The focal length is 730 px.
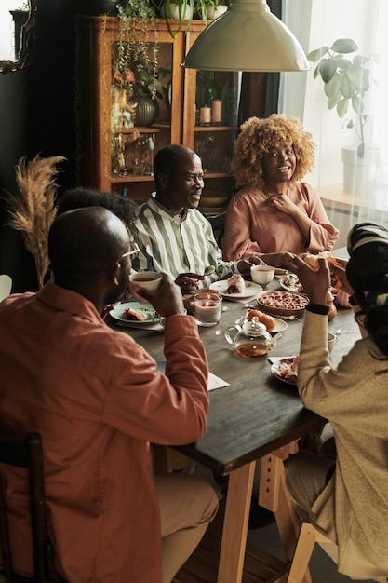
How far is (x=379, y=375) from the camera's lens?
1637 mm

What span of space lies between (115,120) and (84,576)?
279cm

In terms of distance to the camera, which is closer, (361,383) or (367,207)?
(361,383)

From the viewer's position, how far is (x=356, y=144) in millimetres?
3994

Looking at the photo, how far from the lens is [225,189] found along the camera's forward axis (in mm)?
4480

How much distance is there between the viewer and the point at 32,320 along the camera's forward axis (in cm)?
160

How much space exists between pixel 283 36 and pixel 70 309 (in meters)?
1.11

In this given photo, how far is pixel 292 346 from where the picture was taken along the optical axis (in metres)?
2.28

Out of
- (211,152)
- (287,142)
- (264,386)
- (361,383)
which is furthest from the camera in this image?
(211,152)

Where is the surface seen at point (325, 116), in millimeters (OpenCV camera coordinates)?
(734, -976, 4074)

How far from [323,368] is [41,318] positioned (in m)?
0.70

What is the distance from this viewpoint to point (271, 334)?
2.38 m

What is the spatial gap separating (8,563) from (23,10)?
2.91m

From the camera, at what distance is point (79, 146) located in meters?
4.00

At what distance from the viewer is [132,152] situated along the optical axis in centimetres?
408

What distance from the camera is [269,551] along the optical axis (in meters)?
2.50

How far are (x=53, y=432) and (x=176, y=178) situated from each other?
63.0 inches

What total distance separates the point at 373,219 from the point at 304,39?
1.10 metres

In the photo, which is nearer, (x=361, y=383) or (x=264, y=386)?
(x=361, y=383)

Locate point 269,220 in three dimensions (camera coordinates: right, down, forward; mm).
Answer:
(352, -333, 3404)

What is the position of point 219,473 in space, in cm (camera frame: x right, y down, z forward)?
(6, 41, 163)

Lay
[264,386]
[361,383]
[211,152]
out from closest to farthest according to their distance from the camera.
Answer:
[361,383]
[264,386]
[211,152]
